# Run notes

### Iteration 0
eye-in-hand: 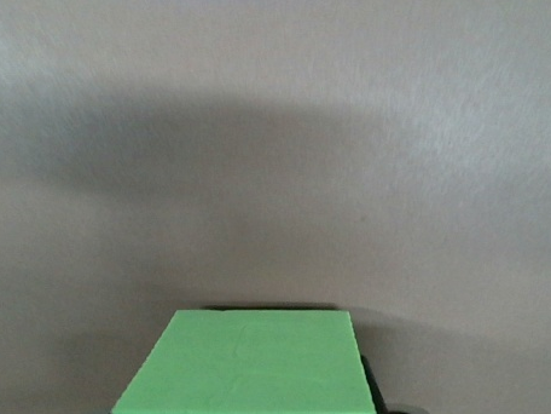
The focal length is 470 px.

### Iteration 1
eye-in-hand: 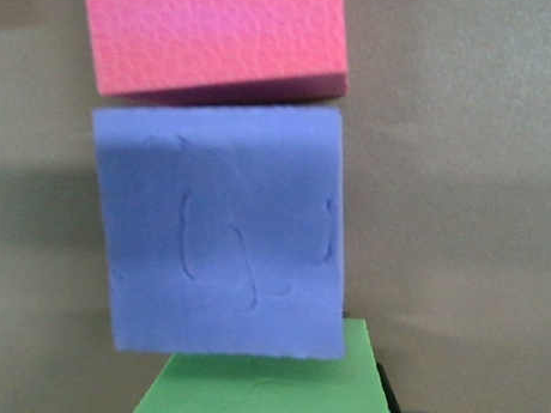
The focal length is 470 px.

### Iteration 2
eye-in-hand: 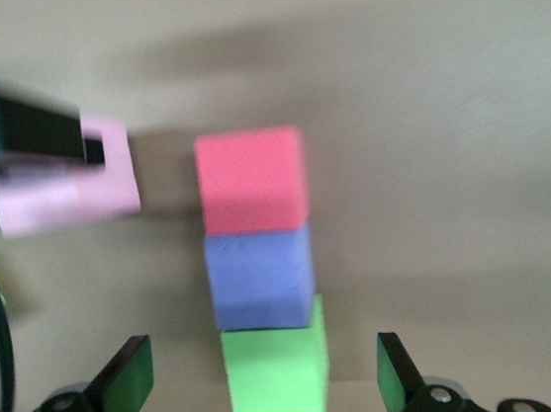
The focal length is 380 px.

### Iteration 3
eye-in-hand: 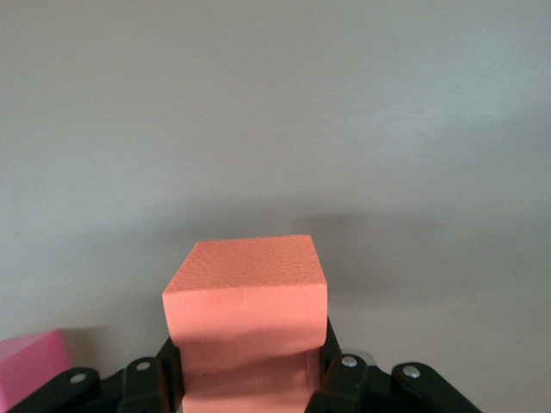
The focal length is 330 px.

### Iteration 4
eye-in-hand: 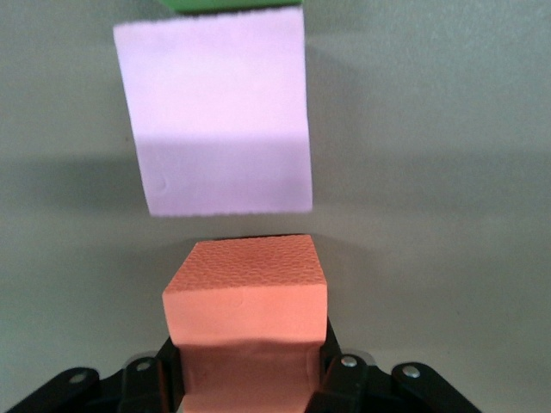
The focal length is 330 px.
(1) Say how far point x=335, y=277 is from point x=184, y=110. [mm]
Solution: 124 millimetres
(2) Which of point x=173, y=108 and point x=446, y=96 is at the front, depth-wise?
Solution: point x=173, y=108
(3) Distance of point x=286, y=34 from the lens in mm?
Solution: 101 millimetres
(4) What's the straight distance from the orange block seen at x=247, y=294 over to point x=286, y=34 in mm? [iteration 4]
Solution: 86 millimetres
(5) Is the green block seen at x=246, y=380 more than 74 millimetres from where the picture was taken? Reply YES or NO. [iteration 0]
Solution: YES
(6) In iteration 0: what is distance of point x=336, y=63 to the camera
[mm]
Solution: 154 millimetres
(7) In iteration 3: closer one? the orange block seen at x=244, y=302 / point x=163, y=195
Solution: the orange block seen at x=244, y=302
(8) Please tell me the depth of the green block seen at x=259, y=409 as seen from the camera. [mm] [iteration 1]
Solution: 107 millimetres
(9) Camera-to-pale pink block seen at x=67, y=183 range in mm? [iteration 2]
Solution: 227 millimetres
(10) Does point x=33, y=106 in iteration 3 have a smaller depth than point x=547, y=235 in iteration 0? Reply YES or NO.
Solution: NO
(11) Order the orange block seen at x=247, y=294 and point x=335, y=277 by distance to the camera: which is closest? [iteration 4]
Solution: the orange block seen at x=247, y=294
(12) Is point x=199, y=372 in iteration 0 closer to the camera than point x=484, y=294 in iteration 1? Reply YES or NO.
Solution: YES
